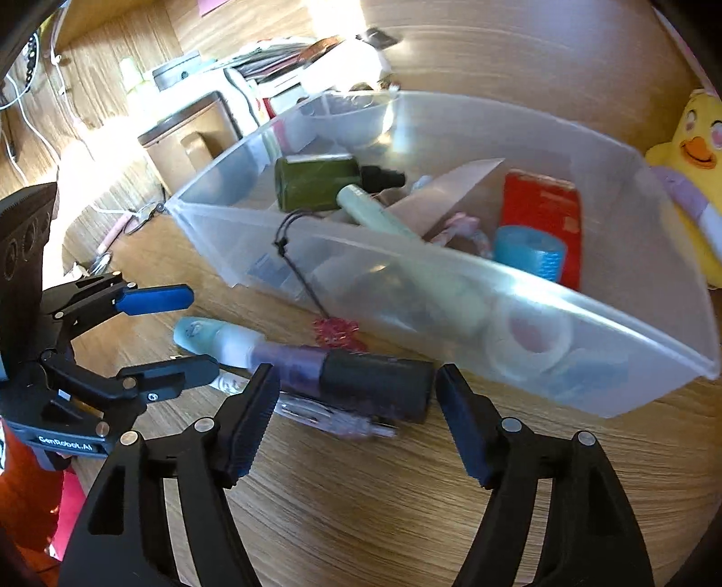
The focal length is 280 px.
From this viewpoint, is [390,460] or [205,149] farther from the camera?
[205,149]

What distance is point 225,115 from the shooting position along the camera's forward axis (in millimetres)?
200

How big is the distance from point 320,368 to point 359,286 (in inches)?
1.51

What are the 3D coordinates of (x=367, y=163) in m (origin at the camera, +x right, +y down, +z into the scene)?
(0.011, -0.122, 0.229)

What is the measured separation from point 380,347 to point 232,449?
89 mm

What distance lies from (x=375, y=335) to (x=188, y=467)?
105 mm

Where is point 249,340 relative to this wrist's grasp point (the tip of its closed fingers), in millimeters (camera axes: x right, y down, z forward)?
(-57, -15, 10)

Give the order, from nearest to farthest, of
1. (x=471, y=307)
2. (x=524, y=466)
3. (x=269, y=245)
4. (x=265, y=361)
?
(x=524, y=466)
(x=471, y=307)
(x=269, y=245)
(x=265, y=361)

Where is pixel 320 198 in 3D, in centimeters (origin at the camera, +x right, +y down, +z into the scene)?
(-2.2, -6.2, 16.3)

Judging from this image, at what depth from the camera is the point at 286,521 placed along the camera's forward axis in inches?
3.71

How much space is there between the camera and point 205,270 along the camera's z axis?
0.20 metres

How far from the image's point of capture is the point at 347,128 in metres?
0.21

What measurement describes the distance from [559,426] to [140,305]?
10.01 inches

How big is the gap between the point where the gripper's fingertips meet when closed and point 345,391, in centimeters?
2.7

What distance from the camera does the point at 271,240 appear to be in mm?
99

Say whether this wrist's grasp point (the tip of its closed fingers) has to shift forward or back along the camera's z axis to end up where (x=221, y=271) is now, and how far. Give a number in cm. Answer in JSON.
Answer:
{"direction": "forward", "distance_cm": 4.0}

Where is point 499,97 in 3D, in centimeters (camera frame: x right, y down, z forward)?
(14.9, -21.0, 20.4)

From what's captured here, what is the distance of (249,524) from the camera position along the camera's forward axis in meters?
0.09

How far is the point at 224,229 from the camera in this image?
11.1 cm

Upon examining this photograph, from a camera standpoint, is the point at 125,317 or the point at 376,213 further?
the point at 125,317

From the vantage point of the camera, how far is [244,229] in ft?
0.33

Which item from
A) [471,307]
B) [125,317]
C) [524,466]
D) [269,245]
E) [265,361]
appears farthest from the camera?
[125,317]

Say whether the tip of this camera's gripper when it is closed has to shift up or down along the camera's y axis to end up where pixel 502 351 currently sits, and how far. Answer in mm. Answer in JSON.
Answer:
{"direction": "up", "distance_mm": 18}

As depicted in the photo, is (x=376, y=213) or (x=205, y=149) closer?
(x=376, y=213)

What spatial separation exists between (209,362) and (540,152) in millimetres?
242

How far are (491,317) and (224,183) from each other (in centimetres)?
16.0

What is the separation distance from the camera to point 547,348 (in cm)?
7.3
